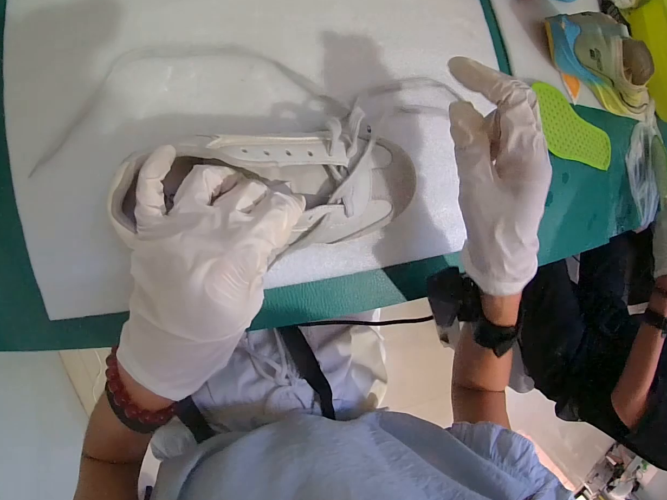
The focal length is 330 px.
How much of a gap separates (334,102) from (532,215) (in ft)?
0.590

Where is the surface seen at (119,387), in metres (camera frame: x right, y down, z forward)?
(-0.133, 0.091, 0.169)

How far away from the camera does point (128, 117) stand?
217mm

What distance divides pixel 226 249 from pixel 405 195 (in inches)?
6.29

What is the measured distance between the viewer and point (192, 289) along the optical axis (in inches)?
6.04

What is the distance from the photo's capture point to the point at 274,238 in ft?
0.585

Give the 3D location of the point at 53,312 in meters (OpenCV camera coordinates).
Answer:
(-0.265, 0.063, 0.233)

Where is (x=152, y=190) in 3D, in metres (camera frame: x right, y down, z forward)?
(-0.101, -0.035, 0.167)

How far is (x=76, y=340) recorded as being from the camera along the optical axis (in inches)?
9.97

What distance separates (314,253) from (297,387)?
0.602 feet

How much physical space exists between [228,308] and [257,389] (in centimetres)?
25.0

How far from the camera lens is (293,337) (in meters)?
0.438

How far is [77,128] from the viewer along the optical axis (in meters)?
0.200

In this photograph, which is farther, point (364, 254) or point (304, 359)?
point (304, 359)

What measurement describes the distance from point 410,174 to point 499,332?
0.147 meters

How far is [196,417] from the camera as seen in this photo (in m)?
0.342

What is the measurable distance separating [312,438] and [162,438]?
0.822 ft

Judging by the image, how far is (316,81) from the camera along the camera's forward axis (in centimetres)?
25.4

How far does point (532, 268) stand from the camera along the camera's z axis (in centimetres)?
20.8
